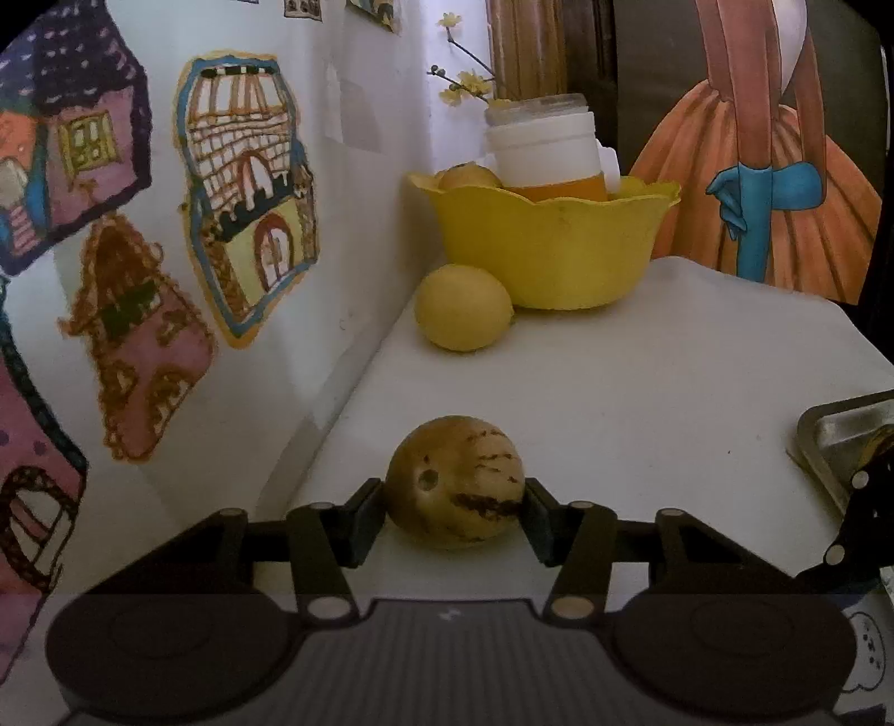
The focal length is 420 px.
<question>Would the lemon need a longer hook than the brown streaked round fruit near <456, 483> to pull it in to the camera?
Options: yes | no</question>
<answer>yes</answer>
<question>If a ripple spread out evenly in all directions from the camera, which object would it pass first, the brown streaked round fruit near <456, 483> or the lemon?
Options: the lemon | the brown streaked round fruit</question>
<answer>the brown streaked round fruit</answer>
